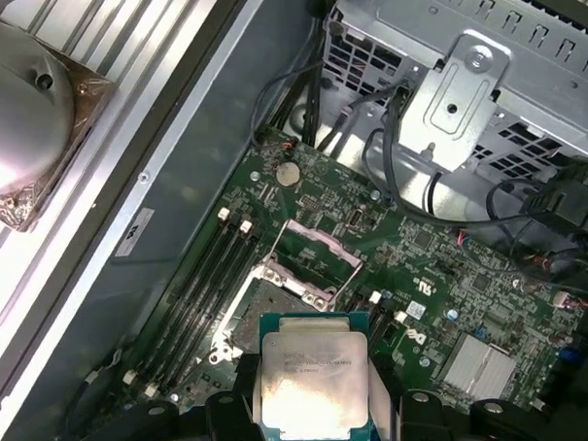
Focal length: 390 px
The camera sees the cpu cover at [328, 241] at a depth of 271 mm.
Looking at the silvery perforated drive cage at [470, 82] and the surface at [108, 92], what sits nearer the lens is the silvery perforated drive cage at [470, 82].
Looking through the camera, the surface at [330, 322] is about 162 mm away.
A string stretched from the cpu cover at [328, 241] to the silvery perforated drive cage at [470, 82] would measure 137 mm.
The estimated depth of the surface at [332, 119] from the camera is 343 mm.
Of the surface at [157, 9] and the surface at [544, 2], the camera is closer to the surface at [544, 2].
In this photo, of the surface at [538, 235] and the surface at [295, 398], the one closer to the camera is the surface at [295, 398].
